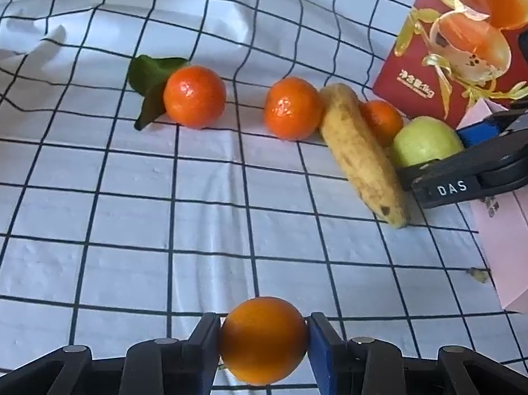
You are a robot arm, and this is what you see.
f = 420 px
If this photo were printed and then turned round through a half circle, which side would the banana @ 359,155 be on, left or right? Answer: Left
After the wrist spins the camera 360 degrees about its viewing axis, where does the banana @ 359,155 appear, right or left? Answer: Right
